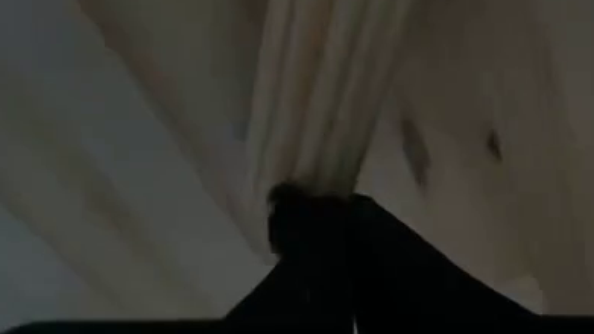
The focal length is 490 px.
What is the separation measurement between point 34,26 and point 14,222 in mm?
57

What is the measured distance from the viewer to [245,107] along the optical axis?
112 millimetres

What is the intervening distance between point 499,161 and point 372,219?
0.053 m

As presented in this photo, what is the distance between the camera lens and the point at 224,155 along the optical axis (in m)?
0.121

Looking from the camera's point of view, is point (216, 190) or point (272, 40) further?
point (216, 190)

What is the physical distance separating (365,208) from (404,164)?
0.033m

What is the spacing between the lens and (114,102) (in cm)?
11.0

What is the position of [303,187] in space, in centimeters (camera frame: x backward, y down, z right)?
(-11.3, 0.4, 0.1)

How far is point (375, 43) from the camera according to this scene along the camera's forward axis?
0.097 m

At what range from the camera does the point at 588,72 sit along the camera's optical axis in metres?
0.111

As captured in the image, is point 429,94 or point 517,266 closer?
point 429,94

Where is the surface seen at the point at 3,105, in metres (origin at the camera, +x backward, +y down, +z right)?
(-0.109, -0.014, -0.065)

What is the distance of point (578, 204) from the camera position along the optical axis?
0.451 feet

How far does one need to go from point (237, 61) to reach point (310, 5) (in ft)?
0.070

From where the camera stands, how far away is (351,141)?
0.350 ft

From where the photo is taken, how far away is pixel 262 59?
104 millimetres

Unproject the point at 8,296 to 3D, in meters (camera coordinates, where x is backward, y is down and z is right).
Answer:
(-0.147, 0.038, -0.085)

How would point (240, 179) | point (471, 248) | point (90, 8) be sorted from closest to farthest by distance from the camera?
1. point (90, 8)
2. point (240, 179)
3. point (471, 248)

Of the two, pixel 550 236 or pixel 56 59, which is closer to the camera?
pixel 56 59

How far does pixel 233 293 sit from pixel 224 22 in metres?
0.086

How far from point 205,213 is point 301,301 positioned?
74 millimetres

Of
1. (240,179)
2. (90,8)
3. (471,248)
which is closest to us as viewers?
(90,8)

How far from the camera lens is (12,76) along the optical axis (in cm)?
10.4
